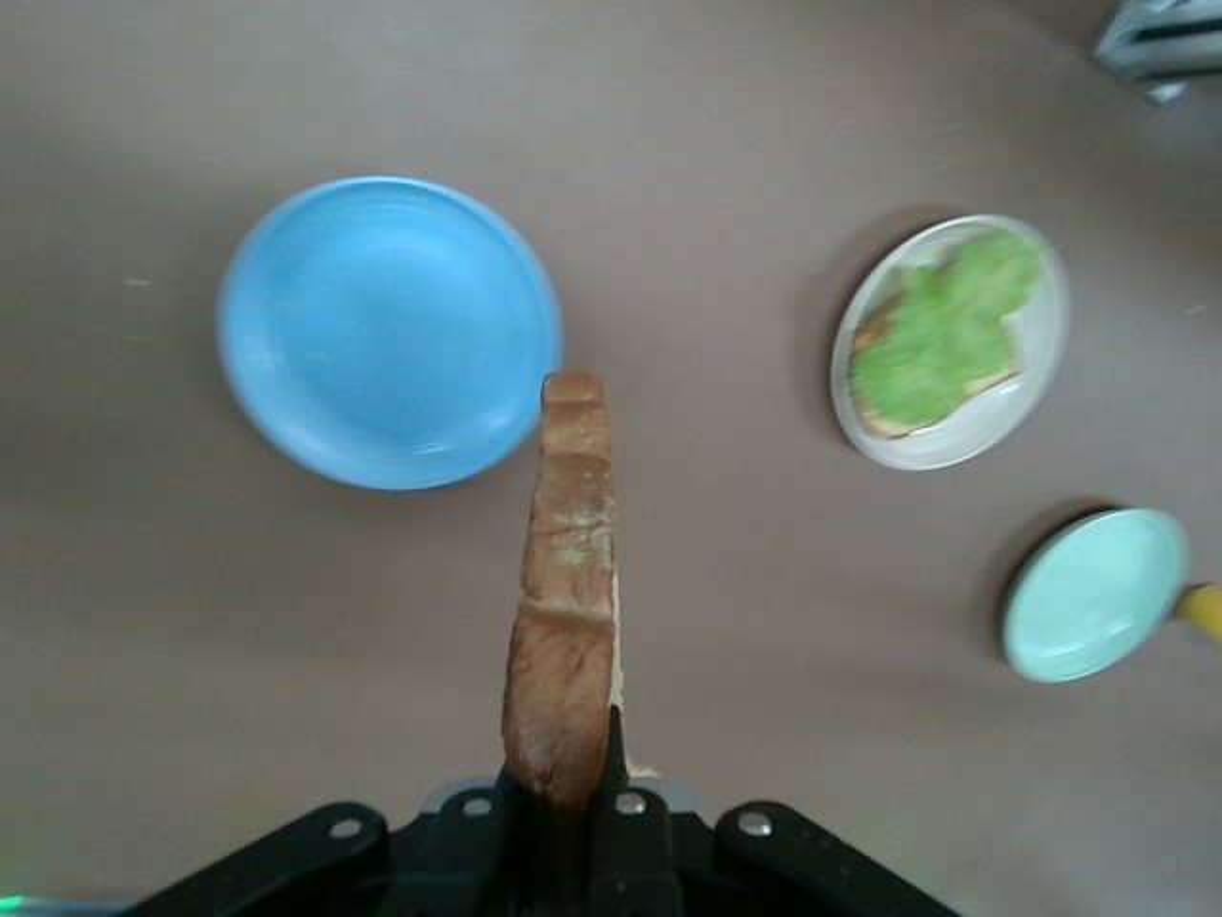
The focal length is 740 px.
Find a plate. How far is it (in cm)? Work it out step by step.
Location: (388, 316)
Endpoints: (218, 332), (560, 332)
Size in pixels = 560 − 218 = 342 px
Real size ≈ 20.6 cm
Distance from the camera = focal length × real size / size in pixels = 740 × 20.6 / 342 = 44.6 cm
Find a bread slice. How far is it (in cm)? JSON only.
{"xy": [562, 679], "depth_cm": 12.9}
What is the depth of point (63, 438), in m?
0.455
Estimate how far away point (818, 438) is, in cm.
59.9
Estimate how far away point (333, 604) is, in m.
0.547
